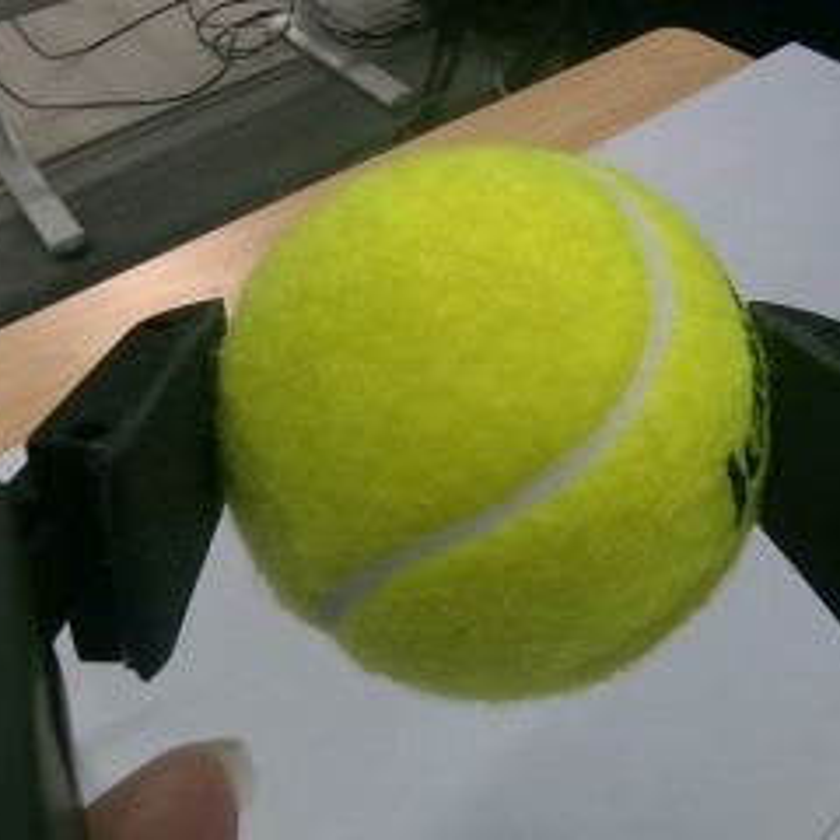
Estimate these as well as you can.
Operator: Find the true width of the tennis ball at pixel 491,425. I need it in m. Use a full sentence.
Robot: The physical width of the tennis ball at pixel 491,425 comes out to 0.068 m.
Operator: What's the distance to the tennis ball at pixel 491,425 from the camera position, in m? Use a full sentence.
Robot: The camera is separated from the tennis ball at pixel 491,425 by 0.079 m.
